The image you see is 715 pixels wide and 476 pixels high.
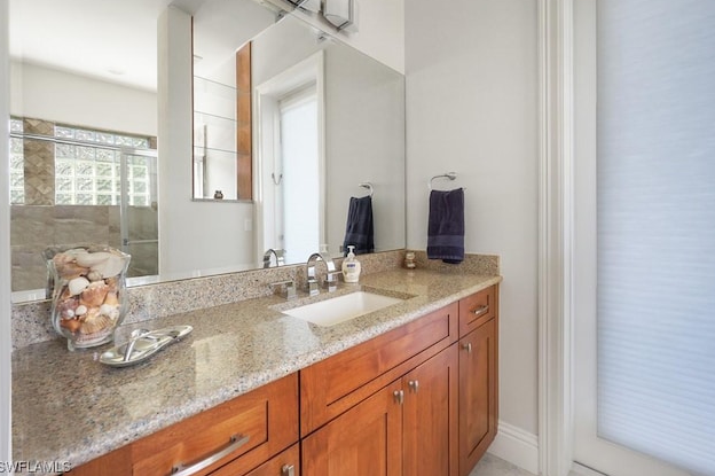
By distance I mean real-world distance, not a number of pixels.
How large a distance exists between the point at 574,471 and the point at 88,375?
75.6 inches

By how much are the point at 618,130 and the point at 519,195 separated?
0.46 m

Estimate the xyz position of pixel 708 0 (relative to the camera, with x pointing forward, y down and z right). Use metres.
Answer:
(1.16, -0.88, 1.30)

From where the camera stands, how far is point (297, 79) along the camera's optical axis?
145 cm

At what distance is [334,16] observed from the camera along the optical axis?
1.47 m

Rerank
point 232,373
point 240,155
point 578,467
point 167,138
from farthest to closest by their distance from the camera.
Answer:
1. point 578,467
2. point 240,155
3. point 167,138
4. point 232,373

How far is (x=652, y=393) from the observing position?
1.31 meters

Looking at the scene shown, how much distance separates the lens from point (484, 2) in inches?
62.3

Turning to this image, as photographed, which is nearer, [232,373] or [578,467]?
[232,373]

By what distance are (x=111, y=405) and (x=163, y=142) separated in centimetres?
80

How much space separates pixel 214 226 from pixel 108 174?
35 centimetres

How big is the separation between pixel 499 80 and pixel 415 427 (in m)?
1.56

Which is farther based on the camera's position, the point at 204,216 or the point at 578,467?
the point at 578,467

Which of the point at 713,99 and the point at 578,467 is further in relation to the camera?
the point at 578,467

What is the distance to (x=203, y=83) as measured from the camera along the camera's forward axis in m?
1.12

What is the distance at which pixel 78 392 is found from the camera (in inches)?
21.4

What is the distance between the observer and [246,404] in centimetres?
61

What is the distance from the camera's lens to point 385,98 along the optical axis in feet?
6.09

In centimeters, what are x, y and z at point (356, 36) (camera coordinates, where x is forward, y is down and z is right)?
(166, -106, 0)

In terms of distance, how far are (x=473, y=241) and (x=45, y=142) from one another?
5.46ft

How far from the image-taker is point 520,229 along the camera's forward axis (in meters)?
1.51

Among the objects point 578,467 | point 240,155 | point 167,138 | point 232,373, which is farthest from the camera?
point 578,467

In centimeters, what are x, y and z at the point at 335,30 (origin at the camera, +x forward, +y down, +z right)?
(155, -102, -11)
